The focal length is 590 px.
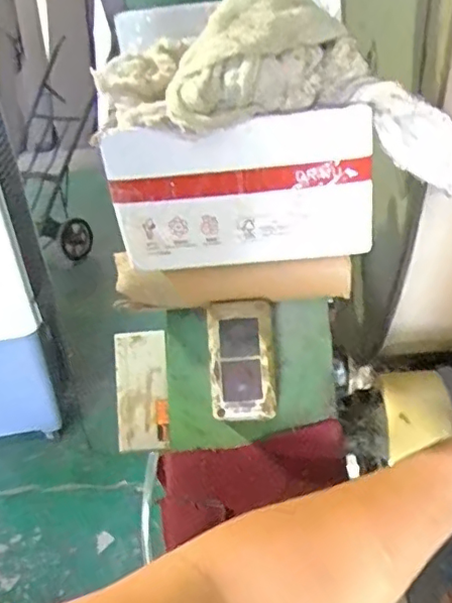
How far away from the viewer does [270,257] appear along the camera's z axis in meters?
0.360

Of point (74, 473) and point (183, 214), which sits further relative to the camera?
point (74, 473)

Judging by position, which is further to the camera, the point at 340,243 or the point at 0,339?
the point at 0,339

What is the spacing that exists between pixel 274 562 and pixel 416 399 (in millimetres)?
357

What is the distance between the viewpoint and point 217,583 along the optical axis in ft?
0.919

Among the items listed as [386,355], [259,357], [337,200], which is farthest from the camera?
[386,355]

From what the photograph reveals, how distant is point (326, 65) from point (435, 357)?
1.450 ft

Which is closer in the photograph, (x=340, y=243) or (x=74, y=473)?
(x=340, y=243)

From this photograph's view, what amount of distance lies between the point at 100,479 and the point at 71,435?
0.702ft

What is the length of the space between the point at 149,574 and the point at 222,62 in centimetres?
25.6

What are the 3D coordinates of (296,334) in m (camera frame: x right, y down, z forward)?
(0.051, 0.024, 0.427)

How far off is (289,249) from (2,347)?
6.619ft

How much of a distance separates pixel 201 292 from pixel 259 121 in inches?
4.78

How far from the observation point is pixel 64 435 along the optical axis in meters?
2.385

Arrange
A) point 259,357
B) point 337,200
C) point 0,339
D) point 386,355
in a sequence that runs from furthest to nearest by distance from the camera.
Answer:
point 0,339 → point 386,355 → point 259,357 → point 337,200

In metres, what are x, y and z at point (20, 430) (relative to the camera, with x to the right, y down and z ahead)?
(-0.851, 0.533, 2.425)

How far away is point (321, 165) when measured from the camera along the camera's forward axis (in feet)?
1.095

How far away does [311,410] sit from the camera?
0.404 metres

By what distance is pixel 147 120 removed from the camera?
12.62 inches

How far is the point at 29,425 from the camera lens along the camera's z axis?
2450 millimetres

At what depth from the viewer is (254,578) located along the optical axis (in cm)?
29.5

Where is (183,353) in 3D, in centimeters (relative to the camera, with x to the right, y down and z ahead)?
(-3.1, 3.8, 42.9)

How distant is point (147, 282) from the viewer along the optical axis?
38.8 cm
